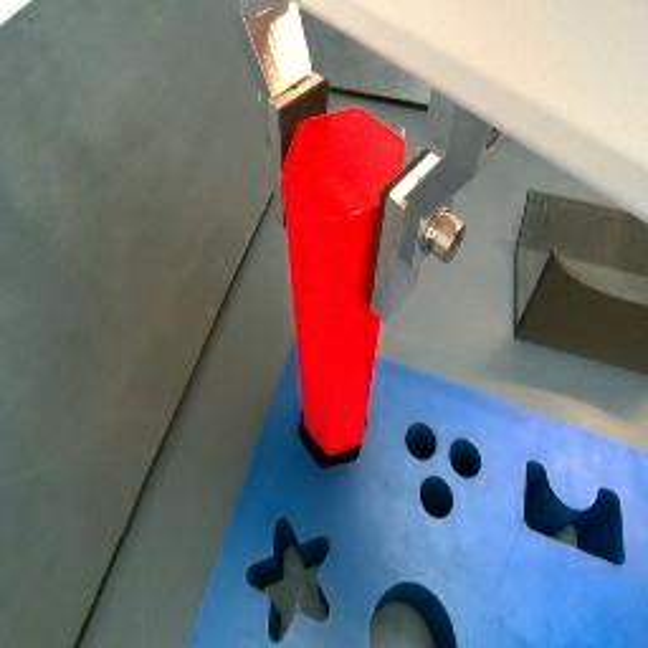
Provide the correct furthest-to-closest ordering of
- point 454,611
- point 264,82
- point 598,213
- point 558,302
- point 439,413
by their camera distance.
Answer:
point 598,213
point 558,302
point 439,413
point 454,611
point 264,82

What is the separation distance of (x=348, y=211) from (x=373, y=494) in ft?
0.50

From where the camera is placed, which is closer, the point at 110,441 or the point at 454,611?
the point at 454,611

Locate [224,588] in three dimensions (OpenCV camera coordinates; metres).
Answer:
(-0.049, 0.105, 0.210)

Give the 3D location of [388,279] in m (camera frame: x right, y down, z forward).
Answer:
(0.023, -0.011, 0.126)

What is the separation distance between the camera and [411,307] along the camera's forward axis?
0.35 m

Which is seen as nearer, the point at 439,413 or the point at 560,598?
the point at 560,598

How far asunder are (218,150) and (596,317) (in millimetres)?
330

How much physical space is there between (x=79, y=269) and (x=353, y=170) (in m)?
0.22

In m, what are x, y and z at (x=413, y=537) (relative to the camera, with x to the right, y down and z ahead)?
(0.054, 0.087, 0.217)

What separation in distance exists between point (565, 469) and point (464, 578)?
81 mm

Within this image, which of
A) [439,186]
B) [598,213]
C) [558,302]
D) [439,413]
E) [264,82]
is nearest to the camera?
[439,186]

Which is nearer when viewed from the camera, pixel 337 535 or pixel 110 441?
pixel 337 535

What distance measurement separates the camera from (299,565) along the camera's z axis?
258 millimetres

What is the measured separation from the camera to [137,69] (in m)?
0.31

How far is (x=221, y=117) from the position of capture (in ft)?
1.22

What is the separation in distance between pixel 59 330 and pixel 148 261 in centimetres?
7.4

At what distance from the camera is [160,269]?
31.0cm

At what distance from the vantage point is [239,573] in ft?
0.70

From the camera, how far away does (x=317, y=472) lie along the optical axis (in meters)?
0.24

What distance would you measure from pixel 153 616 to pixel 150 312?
0.16 metres

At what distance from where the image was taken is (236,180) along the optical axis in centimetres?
38.2

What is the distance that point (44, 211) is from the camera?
0.816 ft
